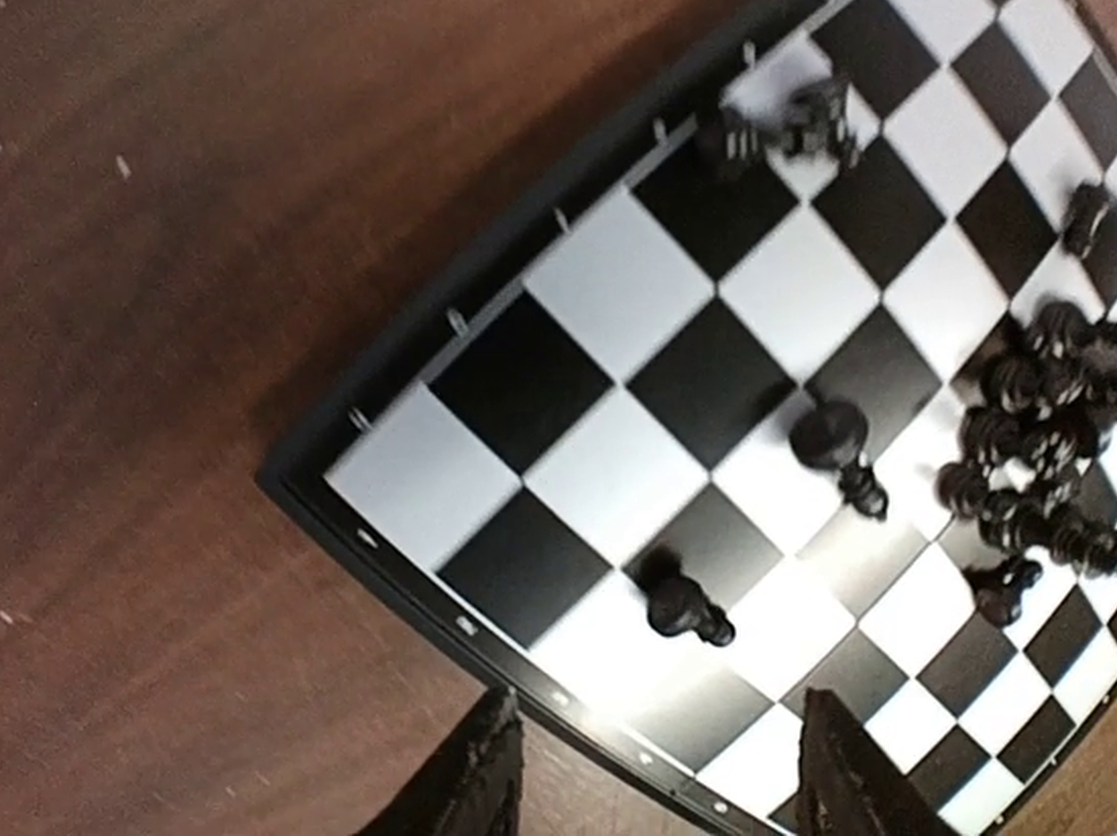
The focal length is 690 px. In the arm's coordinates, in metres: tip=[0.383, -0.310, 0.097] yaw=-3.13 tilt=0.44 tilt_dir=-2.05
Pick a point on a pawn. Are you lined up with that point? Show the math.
Pawn: pixel (680, 607)
Going straight down, the gripper lands at: (601, 577)
Offset right in the picture ≈ 0.019 m
Offset up in the picture ≈ -0.008 m
Picture right, in the arm's axes = (cos(yaw), sin(yaw)) = (cos(-3.13), sin(-3.13)) = (-1.000, -0.012)
Picture up, in the arm's axes = (-sin(yaw), cos(yaw)) = (0.012, -1.000)
Move = offset right * picture right + offset up * picture up = 0.019 * (-1.000, -0.012) + (-0.008) * (0.012, -1.000) = (-0.019, 0.008) m
Target = tip + move = (0.383, -0.310) + (-0.019, 0.008) = (0.364, -0.302) m
Distance to move = sqrt((-0.019)^2 + 0.008^2) = 0.021 m
Lined up (within 0.02 m)? 0.021 >= 0.02, so no
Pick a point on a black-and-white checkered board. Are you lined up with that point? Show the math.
Black-and-white checkered board: pixel (603, 420)
Going straight down, the gripper lands at: (601, 577)
Offset right in the picture ≈ 0.000 m
Offset up in the picture ≈ 0.039 m
Picture right, in the arm's axes = (cos(yaw), sin(yaw)) = (cos(-3.13), sin(-3.13)) = (-1.000, -0.012)
Picture up, in the arm's axes = (-sin(yaw), cos(yaw)) = (0.012, -1.000)
Move = offset right * picture right + offset up * picture up = 0.000 * (-1.000, -0.012) + 0.039 * (0.012, -1.000) = (0.000, -0.039) m
Target = tip + move = (0.383, -0.310) + (0.000, -0.039) = (0.383, -0.349) m
Distance to move = sqrt(0.000^2 + (-0.039)^2) = 0.039 m
Lined up (within 0.02 m)? 0.039 >= 0.02, so no
